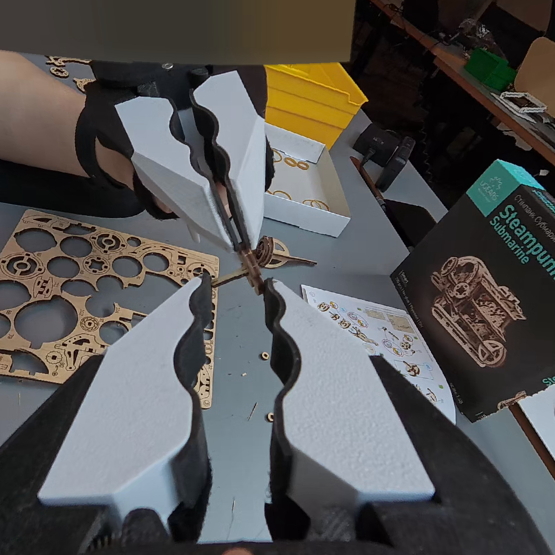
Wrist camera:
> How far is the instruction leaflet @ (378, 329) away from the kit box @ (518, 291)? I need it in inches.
5.0 in
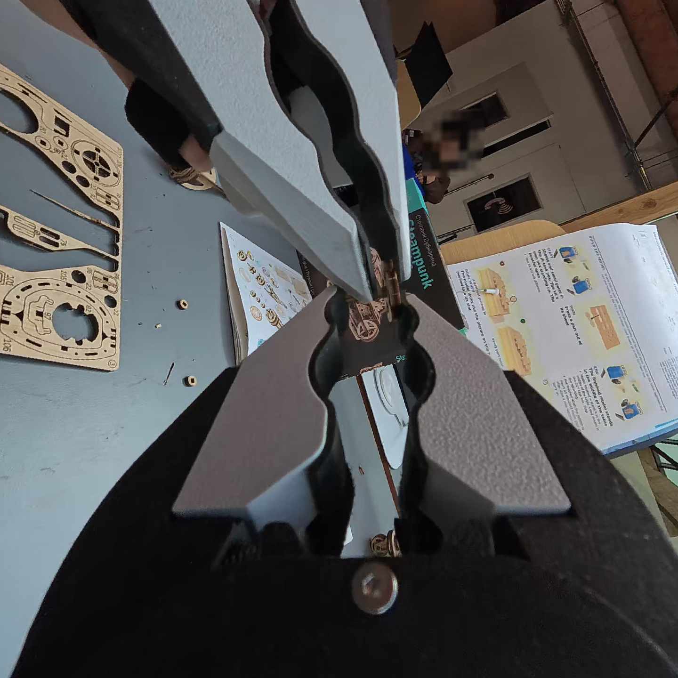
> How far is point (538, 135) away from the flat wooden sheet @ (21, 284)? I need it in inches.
209.9 in
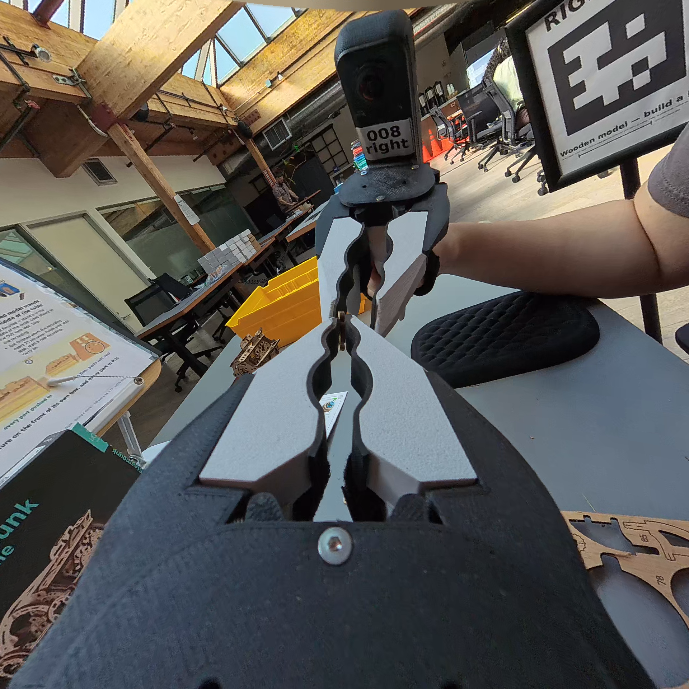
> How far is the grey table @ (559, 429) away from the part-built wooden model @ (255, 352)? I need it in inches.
16.6 in
